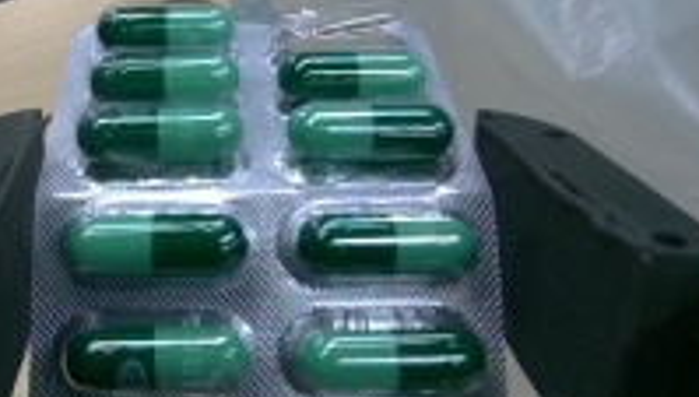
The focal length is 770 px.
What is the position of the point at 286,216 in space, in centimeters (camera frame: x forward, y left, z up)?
(8.0, 0.7, -0.2)

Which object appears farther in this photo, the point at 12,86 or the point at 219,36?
the point at 12,86

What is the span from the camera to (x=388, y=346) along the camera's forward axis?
0.08 m

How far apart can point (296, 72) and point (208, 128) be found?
0.055 ft

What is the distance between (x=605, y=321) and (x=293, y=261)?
0.03 meters

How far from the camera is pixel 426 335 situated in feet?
0.26

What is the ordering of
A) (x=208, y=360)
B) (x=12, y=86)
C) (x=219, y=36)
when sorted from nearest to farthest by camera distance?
(x=208, y=360) < (x=219, y=36) < (x=12, y=86)

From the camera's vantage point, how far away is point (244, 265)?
3.07 inches

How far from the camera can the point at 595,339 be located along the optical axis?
0.08 meters

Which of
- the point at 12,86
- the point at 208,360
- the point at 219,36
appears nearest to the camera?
the point at 208,360

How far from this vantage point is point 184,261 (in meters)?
0.07

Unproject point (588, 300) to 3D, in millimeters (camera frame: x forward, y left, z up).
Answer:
(80, -22, -9)

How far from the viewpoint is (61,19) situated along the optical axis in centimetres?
47.2

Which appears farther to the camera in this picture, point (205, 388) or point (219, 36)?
point (219, 36)

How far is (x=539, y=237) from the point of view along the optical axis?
8.7 cm

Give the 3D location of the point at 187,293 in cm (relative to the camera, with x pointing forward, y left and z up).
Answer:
(7.6, 1.6, -1.0)

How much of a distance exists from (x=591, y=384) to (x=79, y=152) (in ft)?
0.19

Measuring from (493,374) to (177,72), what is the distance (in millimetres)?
47

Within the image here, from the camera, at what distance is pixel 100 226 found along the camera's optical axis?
0.242 feet

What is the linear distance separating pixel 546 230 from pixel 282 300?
2.9cm

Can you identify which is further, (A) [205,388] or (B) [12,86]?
(B) [12,86]

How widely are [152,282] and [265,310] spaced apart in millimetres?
12

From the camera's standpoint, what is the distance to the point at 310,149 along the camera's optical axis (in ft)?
0.27
